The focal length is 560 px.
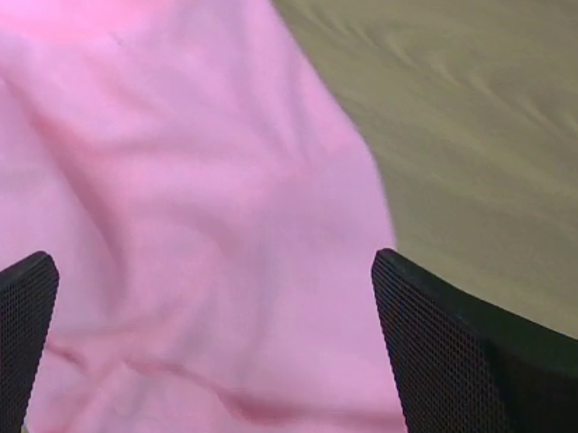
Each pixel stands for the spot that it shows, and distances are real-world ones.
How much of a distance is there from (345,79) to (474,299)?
181 millimetres

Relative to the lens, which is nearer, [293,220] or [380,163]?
[293,220]

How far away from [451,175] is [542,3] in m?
0.099

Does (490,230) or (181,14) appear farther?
(490,230)

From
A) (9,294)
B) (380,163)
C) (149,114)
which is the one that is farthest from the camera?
(380,163)

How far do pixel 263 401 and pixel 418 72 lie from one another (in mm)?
174

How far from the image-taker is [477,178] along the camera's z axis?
0.280 metres

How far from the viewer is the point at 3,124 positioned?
23.7 cm

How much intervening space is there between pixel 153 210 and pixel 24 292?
0.388 ft

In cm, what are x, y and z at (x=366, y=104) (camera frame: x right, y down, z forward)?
(3.7, -5.5, 27.3)

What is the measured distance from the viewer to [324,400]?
0.260 meters

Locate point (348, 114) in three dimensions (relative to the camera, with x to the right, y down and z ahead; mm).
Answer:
(29, -50, 272)

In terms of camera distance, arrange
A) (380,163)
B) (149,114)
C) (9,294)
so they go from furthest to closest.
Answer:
(380,163)
(149,114)
(9,294)

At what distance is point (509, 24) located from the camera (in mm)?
282

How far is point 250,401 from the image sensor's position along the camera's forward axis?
10.16 inches

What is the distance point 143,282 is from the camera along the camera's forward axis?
0.815ft

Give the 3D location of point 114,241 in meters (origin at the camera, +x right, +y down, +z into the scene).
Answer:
(-0.079, 0.011, 0.246)

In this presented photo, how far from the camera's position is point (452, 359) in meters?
0.102

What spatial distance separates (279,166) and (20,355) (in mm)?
145

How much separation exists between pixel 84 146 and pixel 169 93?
4.4 centimetres

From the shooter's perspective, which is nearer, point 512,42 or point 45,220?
point 45,220

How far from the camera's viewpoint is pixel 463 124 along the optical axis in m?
0.279

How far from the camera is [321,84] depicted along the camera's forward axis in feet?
0.849
